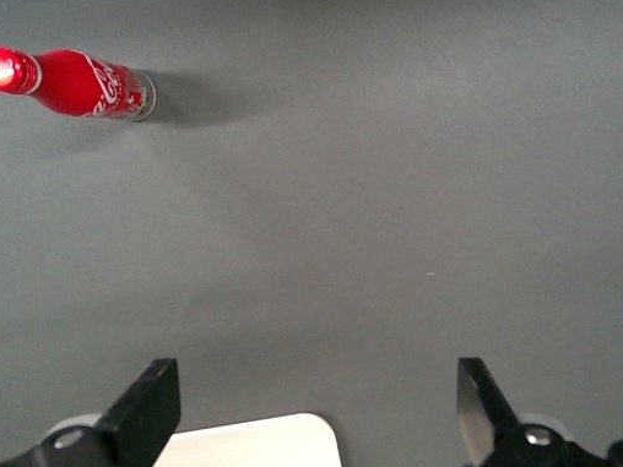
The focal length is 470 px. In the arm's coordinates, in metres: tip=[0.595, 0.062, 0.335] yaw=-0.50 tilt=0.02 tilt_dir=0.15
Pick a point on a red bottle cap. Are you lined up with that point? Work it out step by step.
Red bottle cap: pixel (11, 71)
Spot straight below the gripper: (329, 217)
Error right in the image: about -0.199 m
Error up in the image: about 0.125 m
Image right, in the arm's axes = (cos(yaw), sin(yaw)) = (cos(-0.50), sin(-0.50)) = (0.878, -0.479)
Image up, in the arm's axes = (-sin(yaw), cos(yaw)) = (0.479, 0.878)
Move = error right * image right + error up * image up = -0.199 * (0.878, -0.479) + 0.125 * (0.479, 0.878) = (-0.115, 0.205) m
New position = tip + move = (0.595, 0.062) + (-0.115, 0.205) = (0.480, 0.267) m
Length of the move = sqrt((-0.115)^2 + 0.205^2) = 0.235 m
Lined up (within 0.02 m)? 0.235 >= 0.02, so no
